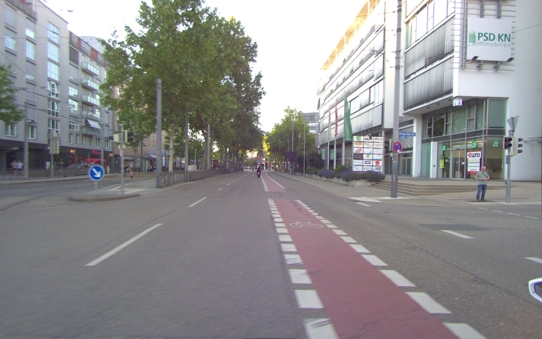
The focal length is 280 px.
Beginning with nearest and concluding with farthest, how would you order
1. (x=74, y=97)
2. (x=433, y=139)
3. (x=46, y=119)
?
(x=433, y=139)
(x=46, y=119)
(x=74, y=97)

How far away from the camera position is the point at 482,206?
12.3 meters

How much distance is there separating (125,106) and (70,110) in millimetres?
39131

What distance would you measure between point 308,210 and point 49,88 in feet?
164

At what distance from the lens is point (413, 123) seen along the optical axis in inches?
1215

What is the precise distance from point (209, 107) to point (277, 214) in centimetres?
1316

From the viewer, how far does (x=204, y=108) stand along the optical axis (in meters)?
19.6

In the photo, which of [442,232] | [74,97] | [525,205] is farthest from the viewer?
[74,97]

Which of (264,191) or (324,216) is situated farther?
(264,191)

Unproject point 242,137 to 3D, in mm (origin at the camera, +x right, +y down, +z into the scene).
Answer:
(-7331, -7875, 67278)

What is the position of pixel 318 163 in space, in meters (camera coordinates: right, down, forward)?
(7.16, -1.29, 43.96)

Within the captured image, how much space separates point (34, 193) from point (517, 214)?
2008 centimetres

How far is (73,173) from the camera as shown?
1172 inches

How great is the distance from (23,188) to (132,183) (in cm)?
530

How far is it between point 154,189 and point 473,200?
16.4 meters

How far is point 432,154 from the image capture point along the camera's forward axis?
28077mm

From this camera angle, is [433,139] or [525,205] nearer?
[525,205]

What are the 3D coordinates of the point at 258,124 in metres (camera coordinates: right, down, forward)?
(-3.56, -11.36, 69.33)

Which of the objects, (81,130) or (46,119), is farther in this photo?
(81,130)

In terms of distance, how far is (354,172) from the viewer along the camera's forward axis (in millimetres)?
23426

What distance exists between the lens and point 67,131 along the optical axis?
46850 millimetres

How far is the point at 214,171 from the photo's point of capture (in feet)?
133

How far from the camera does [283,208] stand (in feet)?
32.9
